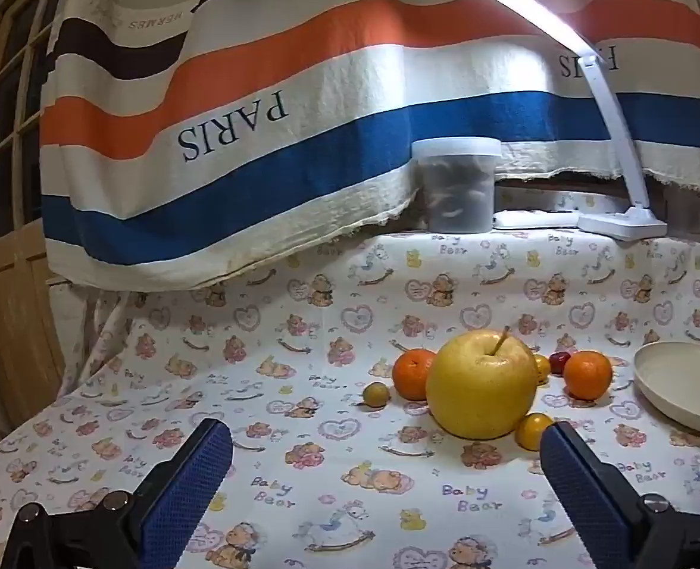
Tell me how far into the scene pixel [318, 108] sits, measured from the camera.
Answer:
34.5 centimeters
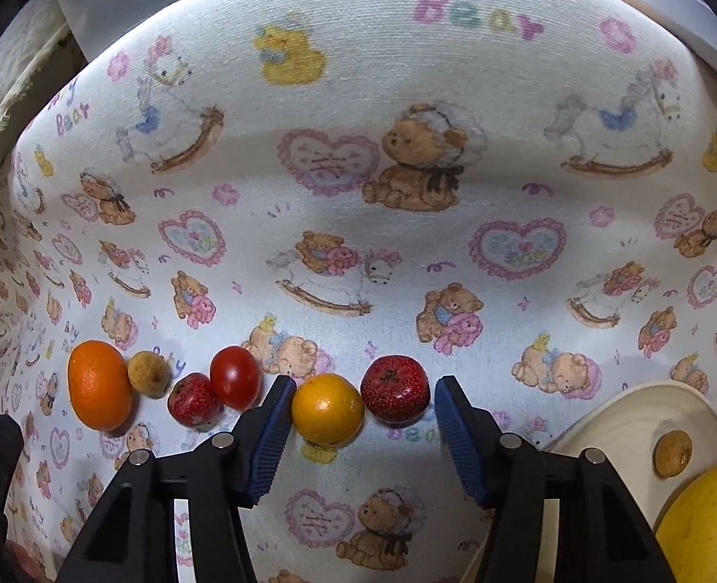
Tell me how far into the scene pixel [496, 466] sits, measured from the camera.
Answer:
6.2 centimeters
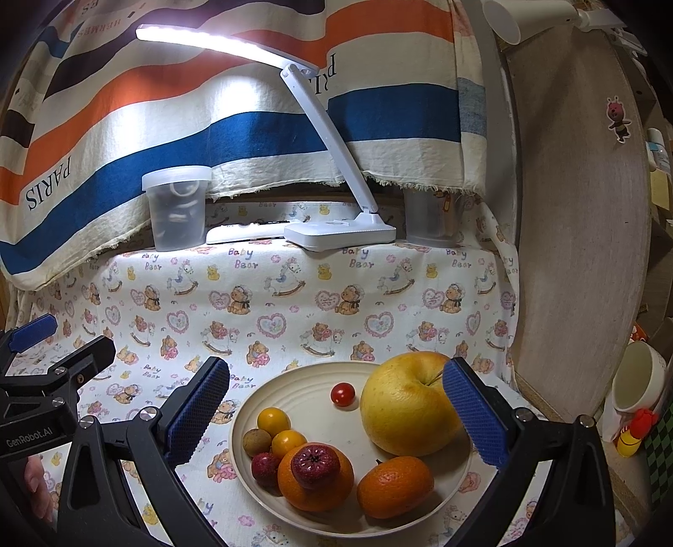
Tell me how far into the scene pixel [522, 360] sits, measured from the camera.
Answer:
27.4 centimeters
